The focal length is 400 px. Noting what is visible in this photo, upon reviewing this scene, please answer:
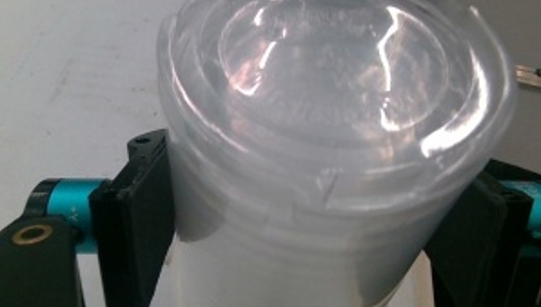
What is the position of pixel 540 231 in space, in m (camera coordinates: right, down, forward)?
(0.051, 0.015, 0.076)

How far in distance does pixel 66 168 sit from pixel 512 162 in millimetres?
1175

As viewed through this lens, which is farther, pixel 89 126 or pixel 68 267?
pixel 89 126

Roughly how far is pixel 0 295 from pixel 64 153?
0.232 m

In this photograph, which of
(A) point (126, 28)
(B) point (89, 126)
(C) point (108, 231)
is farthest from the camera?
(A) point (126, 28)

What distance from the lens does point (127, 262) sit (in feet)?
0.246

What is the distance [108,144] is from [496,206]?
247 mm

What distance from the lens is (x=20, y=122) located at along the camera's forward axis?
271mm

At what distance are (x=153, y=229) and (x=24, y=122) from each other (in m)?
0.245

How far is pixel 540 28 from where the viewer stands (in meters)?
1.454

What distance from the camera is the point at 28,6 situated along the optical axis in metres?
0.348

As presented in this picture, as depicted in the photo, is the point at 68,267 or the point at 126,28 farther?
the point at 126,28

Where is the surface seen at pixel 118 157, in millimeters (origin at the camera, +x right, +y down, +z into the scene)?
(-102, 2, 261)

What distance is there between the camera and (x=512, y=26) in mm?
1451

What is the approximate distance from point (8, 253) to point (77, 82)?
270 mm

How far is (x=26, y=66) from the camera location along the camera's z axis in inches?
11.95

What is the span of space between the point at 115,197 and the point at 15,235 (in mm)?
17

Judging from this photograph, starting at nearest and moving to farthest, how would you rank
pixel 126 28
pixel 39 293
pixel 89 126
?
pixel 39 293 → pixel 89 126 → pixel 126 28

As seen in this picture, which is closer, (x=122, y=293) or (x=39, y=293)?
(x=39, y=293)

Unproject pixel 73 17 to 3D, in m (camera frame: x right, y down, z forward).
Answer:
(-0.176, -0.122, 0.344)

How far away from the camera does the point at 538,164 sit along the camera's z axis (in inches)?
43.86

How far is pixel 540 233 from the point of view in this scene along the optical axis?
0.075m

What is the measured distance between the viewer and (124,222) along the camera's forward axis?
0.238 ft
